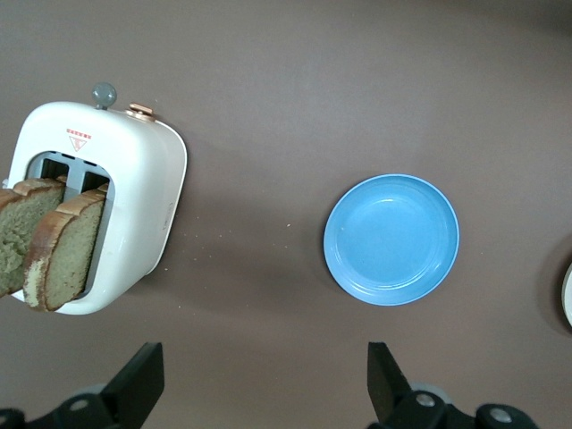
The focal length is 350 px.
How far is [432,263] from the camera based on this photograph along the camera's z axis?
52.9 centimetres

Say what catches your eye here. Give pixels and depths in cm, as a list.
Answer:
- blue plate (392, 238): 52.6 cm
- white toaster (142, 179): 35.8 cm

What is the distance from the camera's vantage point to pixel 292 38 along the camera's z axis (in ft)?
1.564

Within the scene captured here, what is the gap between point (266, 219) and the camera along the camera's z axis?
20.58 inches

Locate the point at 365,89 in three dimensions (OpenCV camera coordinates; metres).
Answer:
(0.110, -0.183, 0.491)

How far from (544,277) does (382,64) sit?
1.383 feet

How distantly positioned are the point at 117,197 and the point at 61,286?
0.319 feet

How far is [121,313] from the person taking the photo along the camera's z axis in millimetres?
546

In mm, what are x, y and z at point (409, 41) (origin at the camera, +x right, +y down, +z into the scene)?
(169, -247, 481)

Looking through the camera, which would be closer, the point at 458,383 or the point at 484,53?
the point at 484,53

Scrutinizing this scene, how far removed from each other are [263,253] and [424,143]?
29.0cm

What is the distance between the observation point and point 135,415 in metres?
0.122

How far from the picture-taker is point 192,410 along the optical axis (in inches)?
22.90

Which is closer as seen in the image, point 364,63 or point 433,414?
point 433,414

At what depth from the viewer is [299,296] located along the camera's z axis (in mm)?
546

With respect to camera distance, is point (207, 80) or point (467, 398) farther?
point (467, 398)

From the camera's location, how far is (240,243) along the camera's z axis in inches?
20.81

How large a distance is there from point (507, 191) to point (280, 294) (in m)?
0.382
